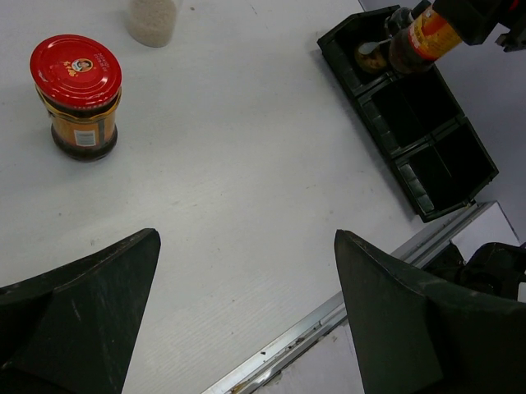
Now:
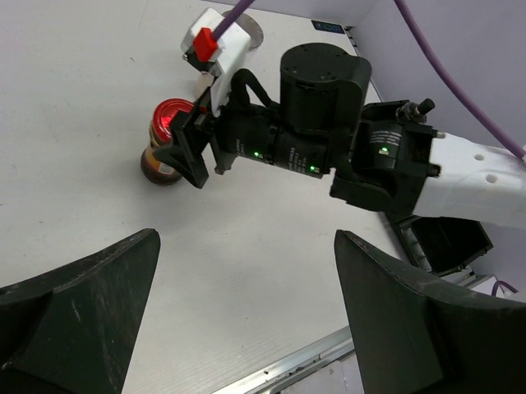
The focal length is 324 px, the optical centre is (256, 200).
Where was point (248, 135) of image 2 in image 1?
moved
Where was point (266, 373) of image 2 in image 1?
[264, 353]
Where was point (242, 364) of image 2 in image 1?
[234, 352]
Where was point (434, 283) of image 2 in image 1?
on the gripper
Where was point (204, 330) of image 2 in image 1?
[184, 324]
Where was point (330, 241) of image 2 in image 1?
[320, 193]
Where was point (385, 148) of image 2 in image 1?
moved
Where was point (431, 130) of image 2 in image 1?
moved
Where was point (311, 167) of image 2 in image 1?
moved
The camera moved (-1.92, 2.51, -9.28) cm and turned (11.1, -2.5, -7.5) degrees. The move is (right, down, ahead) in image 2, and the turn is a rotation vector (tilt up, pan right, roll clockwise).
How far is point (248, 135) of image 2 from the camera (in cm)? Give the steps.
Same point in image 1: it moved, so can't triangulate
Estimated depth: about 31.3 cm
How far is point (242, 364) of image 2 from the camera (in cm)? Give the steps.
Same point in image 1: (234, 352)
Lens distortion: small
Corrected for the turn = (234, 352) rotated by (-11.1, 2.5, 7.5) degrees = (220, 433)
Shift in y = 433 - 364 = 69 px
Pixels from centre = 433 - 200 = 233 px
Depth = (focal length * move down - pixels from centre * move ahead) / shift = (324 * 2.51 - 233 * (-9.28)) / 69 = (813.24 - (-2162.24)) / 69 = 2975.48 / 69 = 43.1 cm
